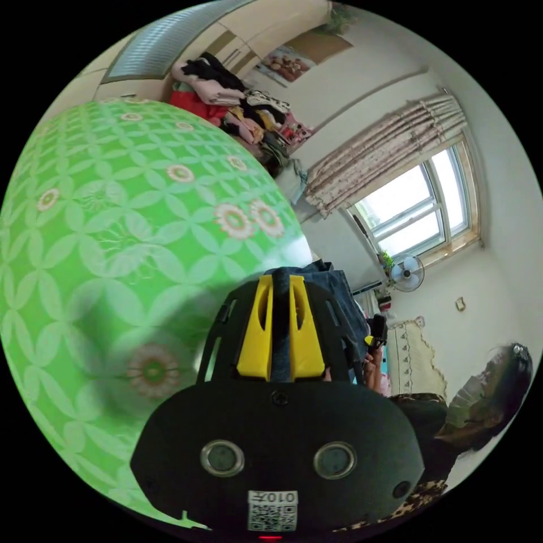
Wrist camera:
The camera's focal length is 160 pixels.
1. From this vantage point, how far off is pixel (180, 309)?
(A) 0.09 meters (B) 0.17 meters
(B) 0.17 meters
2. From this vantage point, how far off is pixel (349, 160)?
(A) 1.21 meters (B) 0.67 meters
(A) 1.21 meters
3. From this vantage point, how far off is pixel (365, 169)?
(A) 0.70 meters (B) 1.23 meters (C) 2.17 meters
(B) 1.23 meters
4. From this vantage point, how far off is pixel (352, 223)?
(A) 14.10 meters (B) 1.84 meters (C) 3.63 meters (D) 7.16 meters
(B) 1.84 meters
